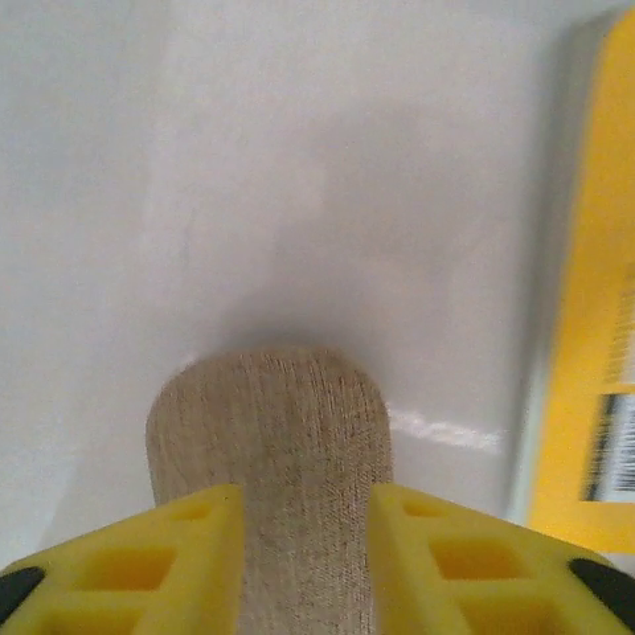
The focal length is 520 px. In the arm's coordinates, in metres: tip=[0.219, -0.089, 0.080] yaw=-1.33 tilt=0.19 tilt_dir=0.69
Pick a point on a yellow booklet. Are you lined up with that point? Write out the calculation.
Yellow booklet: at (621, 455)
Going straight down, the gripper lands at: (318, 407)
Gap right in the picture ~ 0.081 m
Gap up in the picture ~ -0.017 m
Picture right, in the arm's axes = (cos(yaw), sin(yaw)) = (cos(-1.33), sin(-1.33)) = (0.238, -0.971)
Picture up, in the arm's axes = (-sin(yaw), cos(yaw)) = (0.971, 0.238)
Move = gap right * picture right + gap up * picture up = 0.081 * (0.238, -0.971) + (-0.017) * (0.971, 0.238) = (0.003, -0.083) m
New position = tip + move = (0.219, -0.089) + (0.003, -0.083) = (0.222, -0.172) m
Length of the move = sqrt(0.003**2 + (-0.083)**2) = 0.083 m
Lined up (within 0.02 m)? 0.083 >= 0.02, so no
